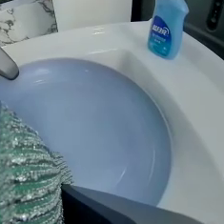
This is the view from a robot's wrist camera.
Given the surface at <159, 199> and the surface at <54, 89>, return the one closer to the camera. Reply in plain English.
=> The closer one is the surface at <159, 199>.
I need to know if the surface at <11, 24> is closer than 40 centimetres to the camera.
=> No.
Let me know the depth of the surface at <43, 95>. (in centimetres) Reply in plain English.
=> 18.6 centimetres, roughly.
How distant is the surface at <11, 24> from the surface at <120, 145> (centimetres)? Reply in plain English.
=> It comes to 75.2 centimetres.
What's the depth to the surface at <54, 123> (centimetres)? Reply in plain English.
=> The surface at <54, 123> sits about 16.5 centimetres away.
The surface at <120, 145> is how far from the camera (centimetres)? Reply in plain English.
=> Approximately 16.5 centimetres.
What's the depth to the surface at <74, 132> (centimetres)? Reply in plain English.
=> I'd say 16.3 centimetres.
